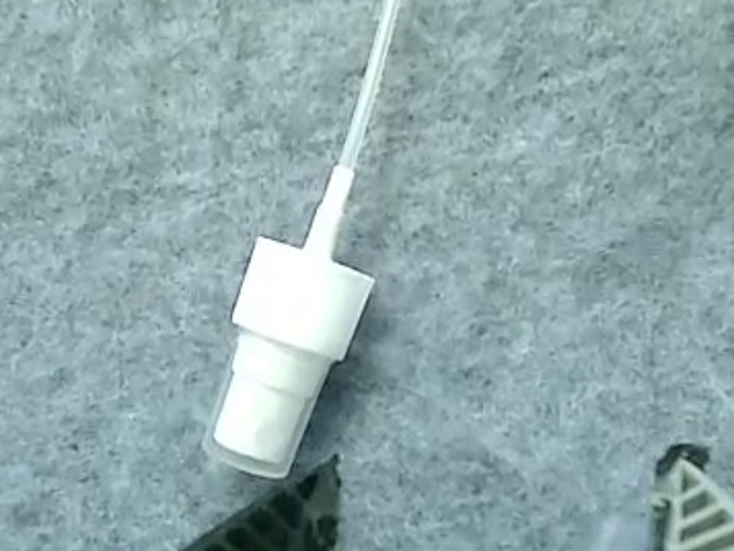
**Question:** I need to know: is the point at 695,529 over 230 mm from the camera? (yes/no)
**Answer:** No.

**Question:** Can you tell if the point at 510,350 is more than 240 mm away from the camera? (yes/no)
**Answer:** No.

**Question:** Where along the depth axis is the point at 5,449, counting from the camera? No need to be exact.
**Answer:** 186 mm.

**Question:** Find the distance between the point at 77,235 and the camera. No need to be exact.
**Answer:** 192 mm.

